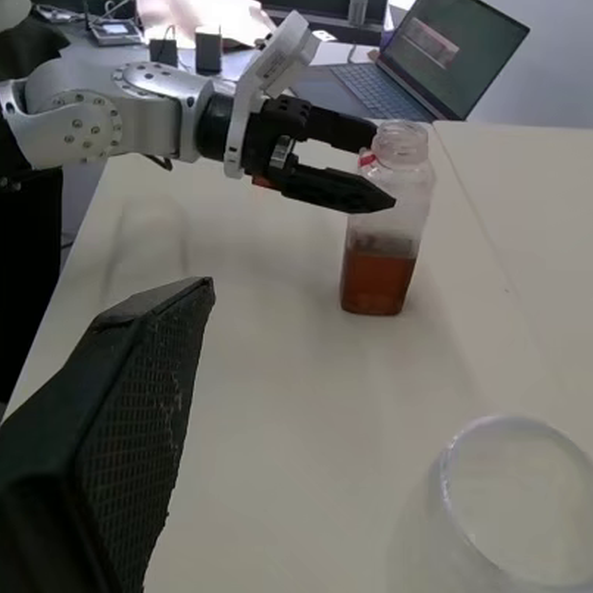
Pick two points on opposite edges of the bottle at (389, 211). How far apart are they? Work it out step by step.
Real span ≈ 14.4 cm
Opposite edges: (372, 314), (405, 123)
Apparent span = sqrt((405 - 372)^2 + (314 - 123)^2) = 194 px
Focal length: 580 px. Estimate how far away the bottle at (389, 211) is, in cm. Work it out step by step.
Distance = focal length * real span / apparent span = 580 * 14.4 / 194 = 43.1 cm
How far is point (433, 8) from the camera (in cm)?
108.5
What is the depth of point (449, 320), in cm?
45.1
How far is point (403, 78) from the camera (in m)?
1.106
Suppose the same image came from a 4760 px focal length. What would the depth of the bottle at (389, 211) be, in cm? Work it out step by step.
Distance = focal length * real span / apparent span = 4760 * 14.4 / 194 = 353.3 cm
